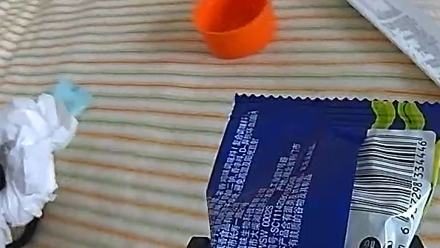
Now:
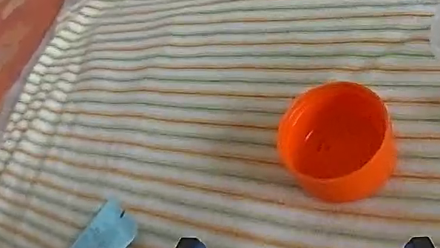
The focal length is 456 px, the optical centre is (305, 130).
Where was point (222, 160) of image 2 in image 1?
[153, 43]
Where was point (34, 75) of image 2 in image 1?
out of view
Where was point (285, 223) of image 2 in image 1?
[197, 74]
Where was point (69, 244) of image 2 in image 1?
hidden
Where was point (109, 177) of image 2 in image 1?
[65, 67]
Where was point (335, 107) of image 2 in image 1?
out of view
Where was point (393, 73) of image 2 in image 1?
out of view
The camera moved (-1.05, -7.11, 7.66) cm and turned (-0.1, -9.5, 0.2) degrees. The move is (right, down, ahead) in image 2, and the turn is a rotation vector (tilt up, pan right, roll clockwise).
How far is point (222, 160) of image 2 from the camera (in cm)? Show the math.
Same point in image 1: (153, 43)
Lens distortion: too large to triangulate
Depth ≈ 21.7 cm
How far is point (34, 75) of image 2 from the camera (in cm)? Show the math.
Same point in image 1: out of view, so can't triangulate
Depth ≈ 32.7 cm
